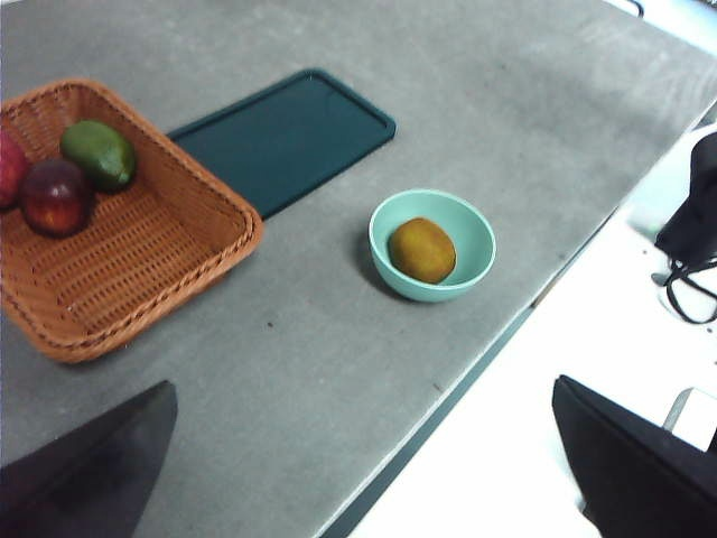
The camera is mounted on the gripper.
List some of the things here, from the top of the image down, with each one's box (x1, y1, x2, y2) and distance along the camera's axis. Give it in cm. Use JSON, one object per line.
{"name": "dark green tray", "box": [169, 69, 395, 217], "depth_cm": 59.5}
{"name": "brown wicker basket", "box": [0, 80, 263, 362], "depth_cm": 47.7}
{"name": "green avocado", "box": [60, 120, 136, 192], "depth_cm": 47.3}
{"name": "dark red fruit", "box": [0, 131, 29, 208], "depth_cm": 45.2}
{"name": "brown round fruit", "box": [19, 159, 94, 238], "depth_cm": 43.5}
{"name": "mint green bowl", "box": [369, 189, 496, 303], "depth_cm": 50.4}
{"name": "brown round fruit", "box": [389, 217, 456, 284], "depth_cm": 47.9}

